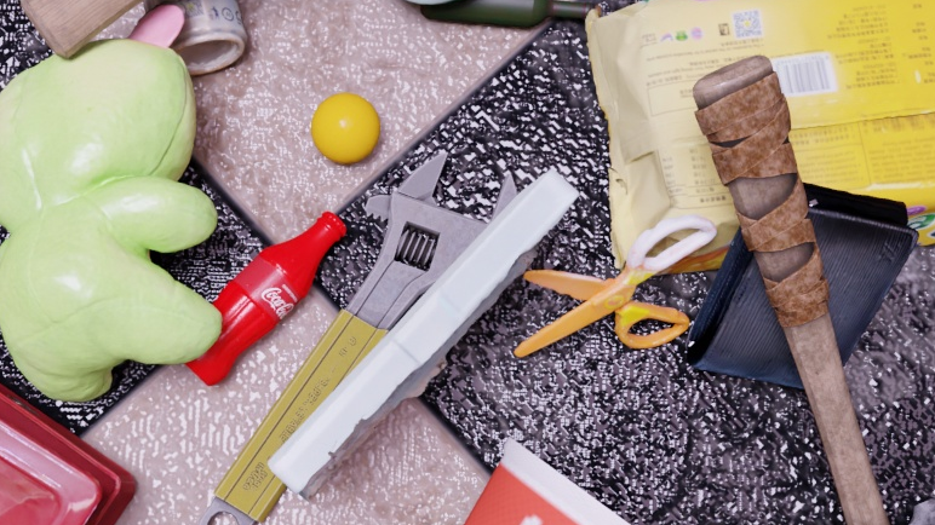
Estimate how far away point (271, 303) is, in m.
0.608
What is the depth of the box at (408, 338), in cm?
57.3
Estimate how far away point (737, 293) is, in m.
0.586
